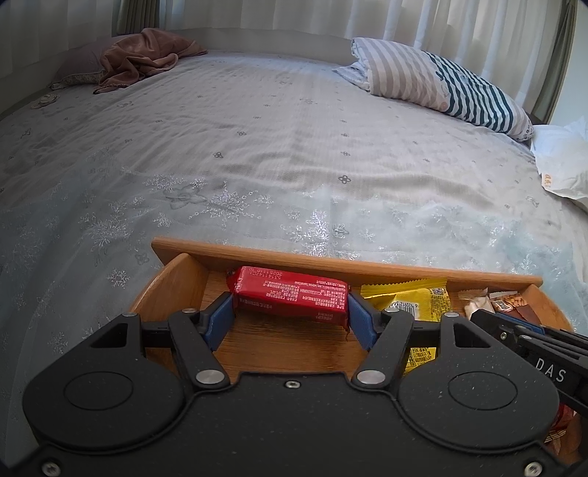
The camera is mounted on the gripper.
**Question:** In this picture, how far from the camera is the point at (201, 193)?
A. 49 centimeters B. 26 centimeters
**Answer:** B

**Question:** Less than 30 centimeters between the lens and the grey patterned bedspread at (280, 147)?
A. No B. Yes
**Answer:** A

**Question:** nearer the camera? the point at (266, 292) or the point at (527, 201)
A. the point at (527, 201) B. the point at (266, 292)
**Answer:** B

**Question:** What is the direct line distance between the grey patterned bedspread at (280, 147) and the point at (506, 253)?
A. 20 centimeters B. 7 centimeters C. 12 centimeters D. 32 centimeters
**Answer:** D

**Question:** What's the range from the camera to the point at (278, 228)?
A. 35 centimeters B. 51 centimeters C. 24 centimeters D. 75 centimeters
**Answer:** C

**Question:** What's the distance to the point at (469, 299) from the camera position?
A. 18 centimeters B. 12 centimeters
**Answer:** A

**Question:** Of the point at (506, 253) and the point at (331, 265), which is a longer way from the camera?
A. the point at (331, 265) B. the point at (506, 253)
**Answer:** B

